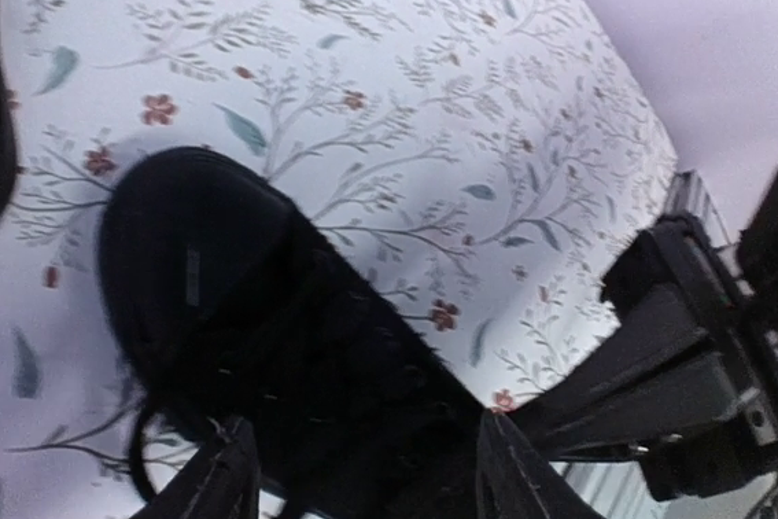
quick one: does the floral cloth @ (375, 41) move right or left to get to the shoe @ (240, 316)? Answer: left
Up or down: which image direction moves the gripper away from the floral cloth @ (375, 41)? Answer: down
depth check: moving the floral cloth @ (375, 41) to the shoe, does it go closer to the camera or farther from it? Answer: closer
